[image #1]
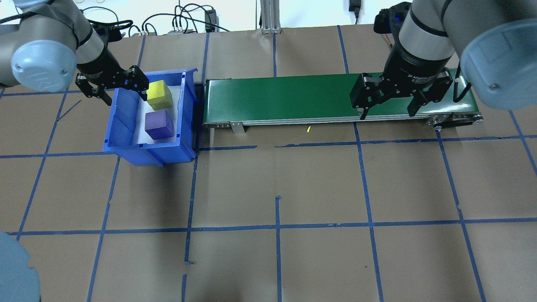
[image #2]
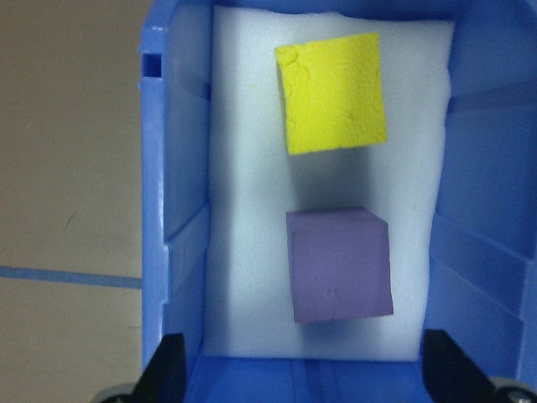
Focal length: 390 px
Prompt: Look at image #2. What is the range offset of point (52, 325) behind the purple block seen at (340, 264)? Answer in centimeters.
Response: 10.7 cm

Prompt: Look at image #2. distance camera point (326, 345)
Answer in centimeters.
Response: 30.3 cm

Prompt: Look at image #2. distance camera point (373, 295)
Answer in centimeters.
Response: 23.7 cm

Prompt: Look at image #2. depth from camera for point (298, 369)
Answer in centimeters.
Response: 30.1 cm

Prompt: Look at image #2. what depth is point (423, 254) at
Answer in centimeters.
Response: 29.3 cm

